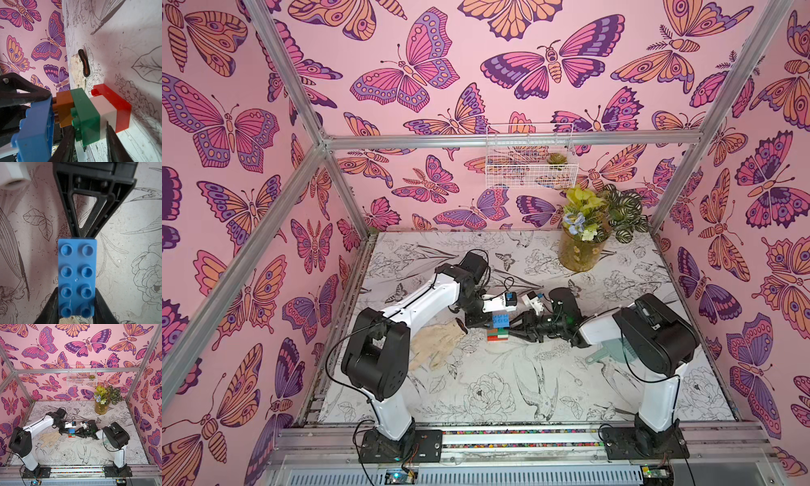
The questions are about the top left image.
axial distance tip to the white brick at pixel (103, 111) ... 0.6 centimeters
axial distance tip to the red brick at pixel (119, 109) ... 0.8 centimeters
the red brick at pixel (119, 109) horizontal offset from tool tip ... Right by 2.9 centimeters
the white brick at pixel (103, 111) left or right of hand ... Right
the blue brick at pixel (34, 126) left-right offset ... Left by 4.9 centimeters
